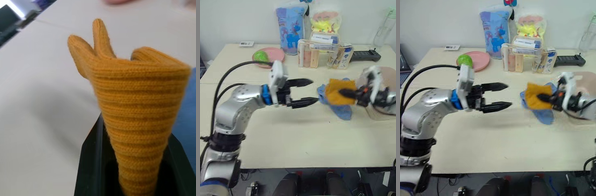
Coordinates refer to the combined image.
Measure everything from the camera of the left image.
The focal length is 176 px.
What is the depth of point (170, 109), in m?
0.054
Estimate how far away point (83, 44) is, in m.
0.077
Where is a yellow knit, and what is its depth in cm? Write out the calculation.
Pixel: (139, 111)
Opposite edges: (102, 115), (187, 83)
Span in pixels = √((187 - 102)² + (115 - 83)²) = 91 px
Actual span ≈ 2.9 cm
Distance from the camera = focal length × actual span / span in pixels = 176 × 2.9 / 91 = 5.6 cm
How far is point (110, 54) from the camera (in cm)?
6.3
